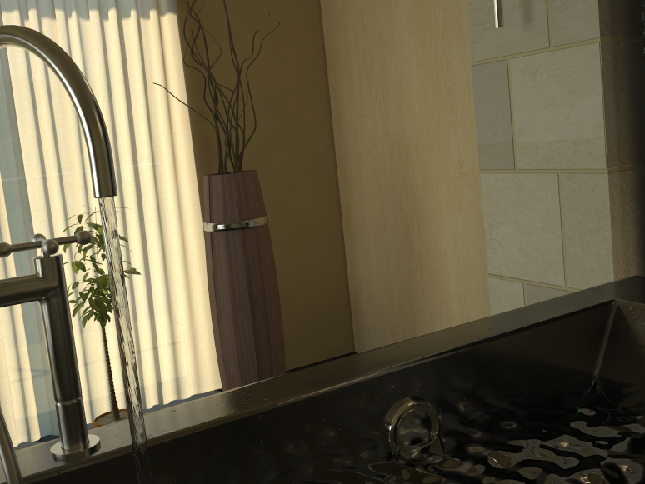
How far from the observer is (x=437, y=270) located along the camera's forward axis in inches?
116

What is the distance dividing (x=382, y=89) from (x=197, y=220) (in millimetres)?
957

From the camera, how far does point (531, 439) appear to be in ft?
3.31

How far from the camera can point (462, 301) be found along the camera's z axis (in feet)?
9.30

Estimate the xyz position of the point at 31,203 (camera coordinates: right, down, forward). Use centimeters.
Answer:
(-110, -15, 284)

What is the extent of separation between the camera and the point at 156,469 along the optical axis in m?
0.87

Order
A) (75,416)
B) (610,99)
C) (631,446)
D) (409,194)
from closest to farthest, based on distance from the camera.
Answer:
(75,416), (631,446), (610,99), (409,194)

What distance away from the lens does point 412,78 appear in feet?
9.42

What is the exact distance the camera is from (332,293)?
3.55 m

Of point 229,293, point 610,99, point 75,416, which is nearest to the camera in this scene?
point 75,416

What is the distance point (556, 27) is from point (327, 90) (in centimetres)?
175

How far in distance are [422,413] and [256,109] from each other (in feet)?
7.96

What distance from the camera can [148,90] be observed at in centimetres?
300

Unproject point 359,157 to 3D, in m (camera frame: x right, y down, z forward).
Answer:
(0.17, -0.38, 3.31)

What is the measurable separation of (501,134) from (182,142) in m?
1.53

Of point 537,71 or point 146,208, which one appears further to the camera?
point 146,208

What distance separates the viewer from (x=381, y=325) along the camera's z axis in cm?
338

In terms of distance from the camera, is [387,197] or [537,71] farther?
[387,197]

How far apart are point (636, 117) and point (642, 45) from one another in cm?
18

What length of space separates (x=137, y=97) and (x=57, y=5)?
445 millimetres

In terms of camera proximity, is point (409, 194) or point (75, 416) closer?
point (75, 416)

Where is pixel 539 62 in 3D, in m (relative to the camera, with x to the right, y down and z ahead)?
(0.56, -0.46, 1.86)

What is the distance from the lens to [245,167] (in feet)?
10.8
